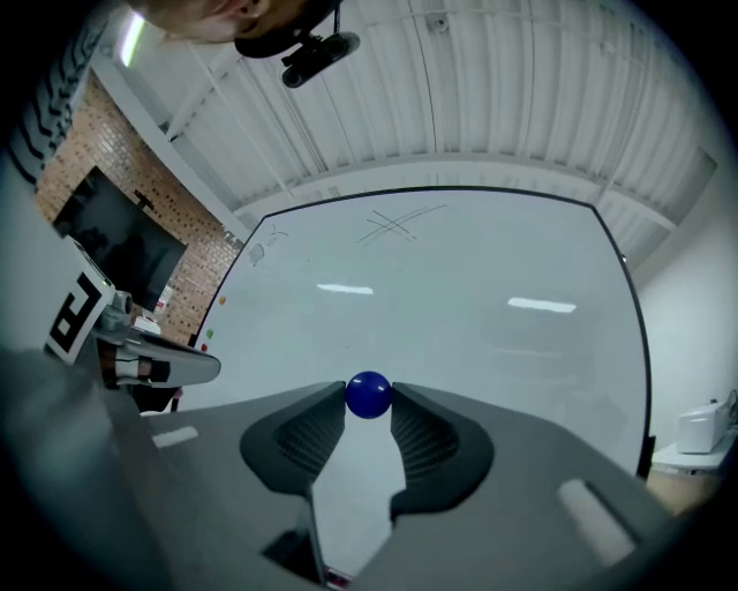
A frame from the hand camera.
Q: the depth at point (258, 207)? Measure in m.
A: 1.7
Q: How far is point (258, 207) to point (315, 154)? Measure in m.
A: 0.9
Q: Along the viewing direction, how far away is point (373, 219)? Measure in m.
A: 0.4
Q: Point (261, 354) nearer to the lens than point (396, 179)? Write 1 for yes and 0 for no.
A: 1
Q: What distance separates point (346, 151) from the camera? Measure in m.
A: 1.3
Q: What's the camera's distance to point (317, 296)? Measure in m.
A: 0.4
